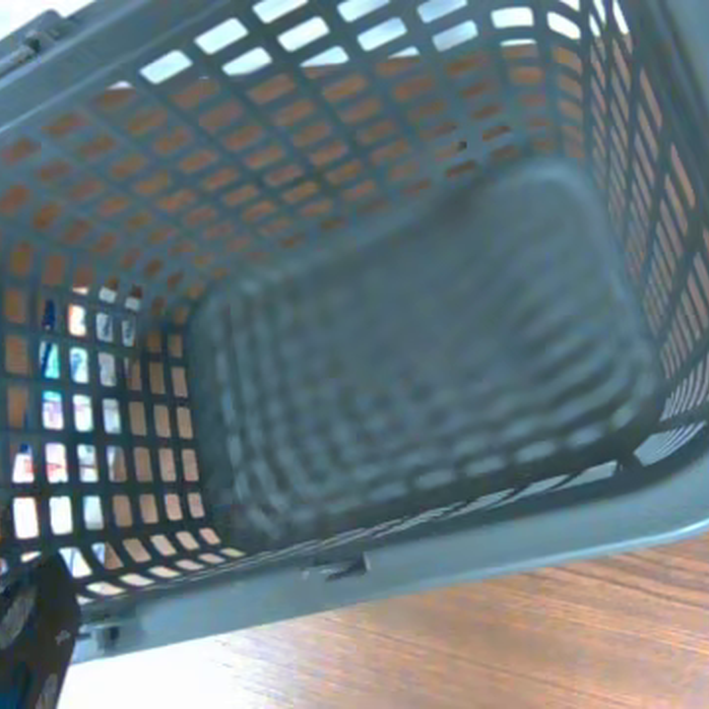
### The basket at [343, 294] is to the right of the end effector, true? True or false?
false

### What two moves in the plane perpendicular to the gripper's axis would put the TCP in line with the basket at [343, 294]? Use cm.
left 6.0; down 10.0

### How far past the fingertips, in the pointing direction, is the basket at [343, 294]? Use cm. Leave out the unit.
41.7

